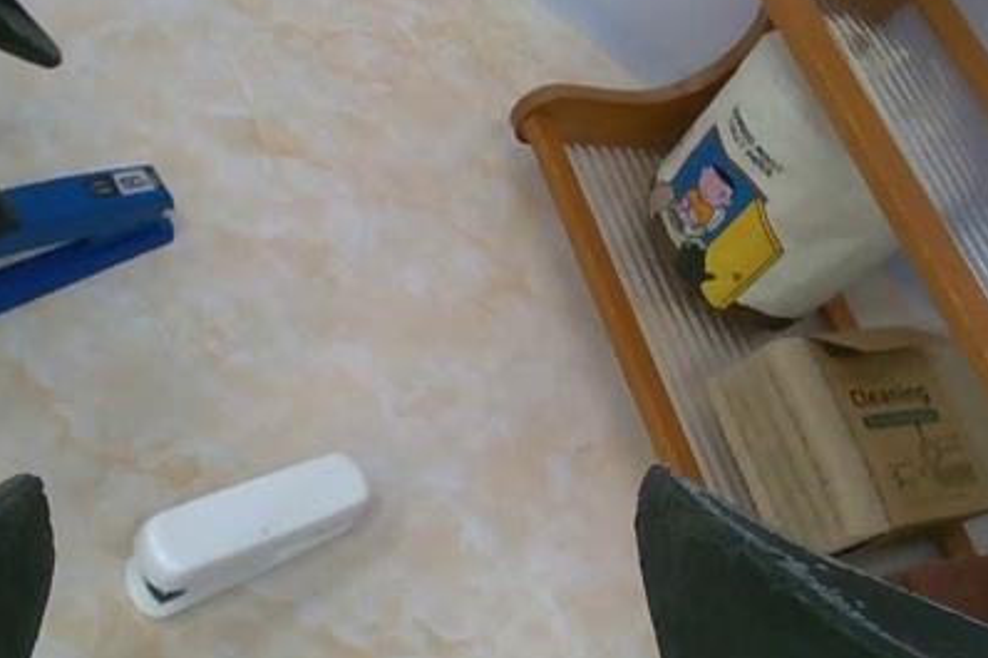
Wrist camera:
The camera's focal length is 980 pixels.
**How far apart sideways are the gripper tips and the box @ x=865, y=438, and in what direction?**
right 23.4 cm

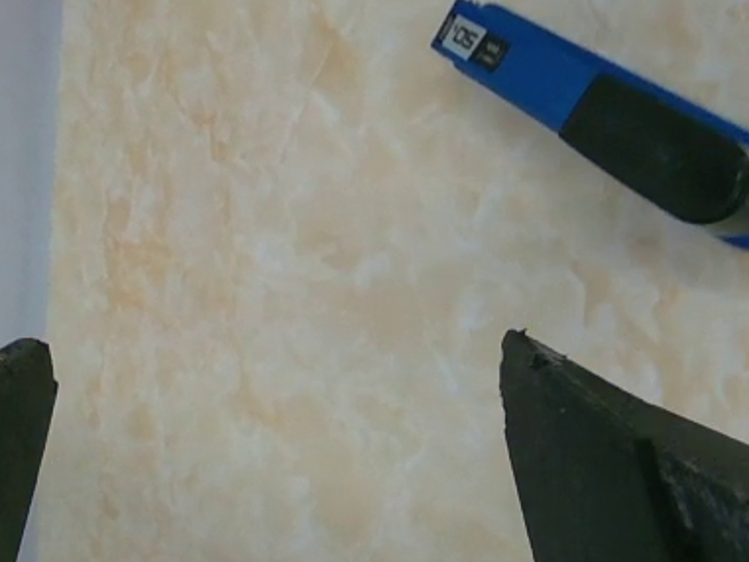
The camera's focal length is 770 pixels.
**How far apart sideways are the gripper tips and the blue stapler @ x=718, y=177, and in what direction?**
right 12.9 cm

